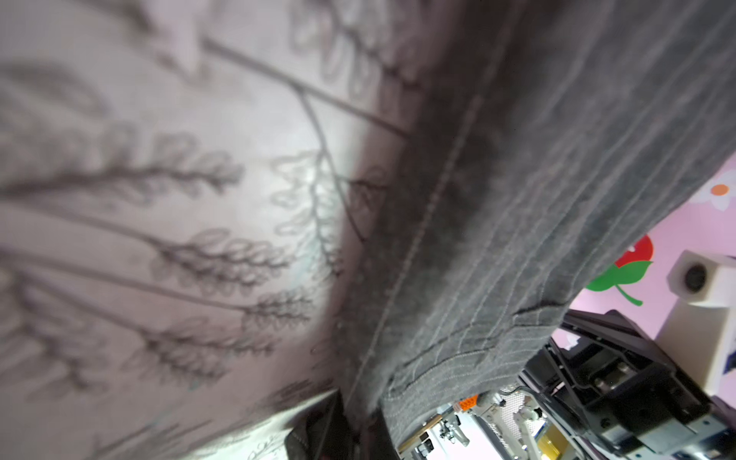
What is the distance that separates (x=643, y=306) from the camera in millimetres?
517

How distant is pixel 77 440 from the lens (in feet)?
0.134

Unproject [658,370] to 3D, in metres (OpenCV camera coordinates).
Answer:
(0.217, 0.088, 0.186)

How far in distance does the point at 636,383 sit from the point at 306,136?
288 mm

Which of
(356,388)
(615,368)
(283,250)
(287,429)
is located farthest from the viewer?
(615,368)

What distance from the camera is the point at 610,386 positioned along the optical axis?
0.195m

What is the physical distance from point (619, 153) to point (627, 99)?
0.012 metres

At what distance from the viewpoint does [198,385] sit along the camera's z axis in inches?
1.91

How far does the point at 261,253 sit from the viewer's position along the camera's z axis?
39 millimetres

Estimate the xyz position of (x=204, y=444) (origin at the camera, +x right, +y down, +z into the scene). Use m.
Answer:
(-0.039, 0.049, 0.066)

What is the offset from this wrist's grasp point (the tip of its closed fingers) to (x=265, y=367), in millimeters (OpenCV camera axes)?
(-20, -24, -36)

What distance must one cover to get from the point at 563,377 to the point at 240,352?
27.3 cm

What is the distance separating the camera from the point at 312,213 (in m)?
0.041

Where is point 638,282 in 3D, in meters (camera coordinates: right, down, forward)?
(0.561, 0.079, 0.515)

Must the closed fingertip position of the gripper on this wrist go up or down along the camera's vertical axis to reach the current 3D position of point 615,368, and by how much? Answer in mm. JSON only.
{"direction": "down", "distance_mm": 41}

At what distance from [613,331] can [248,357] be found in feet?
0.986

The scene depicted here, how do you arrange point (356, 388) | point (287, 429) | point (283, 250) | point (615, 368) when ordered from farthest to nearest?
point (615, 368) → point (287, 429) → point (356, 388) → point (283, 250)

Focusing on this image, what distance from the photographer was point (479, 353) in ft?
0.354

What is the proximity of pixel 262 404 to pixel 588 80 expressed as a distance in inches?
3.73

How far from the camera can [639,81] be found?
1.76 inches

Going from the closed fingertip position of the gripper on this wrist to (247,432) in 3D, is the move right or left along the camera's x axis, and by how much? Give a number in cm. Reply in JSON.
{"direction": "left", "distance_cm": 3.2}

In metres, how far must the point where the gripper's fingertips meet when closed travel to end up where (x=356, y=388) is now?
0.027

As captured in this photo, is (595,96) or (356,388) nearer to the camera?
(595,96)

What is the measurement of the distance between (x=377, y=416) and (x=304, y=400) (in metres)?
0.026

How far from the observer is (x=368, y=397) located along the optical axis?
71 millimetres

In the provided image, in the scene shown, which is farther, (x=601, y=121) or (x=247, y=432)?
(x=247, y=432)
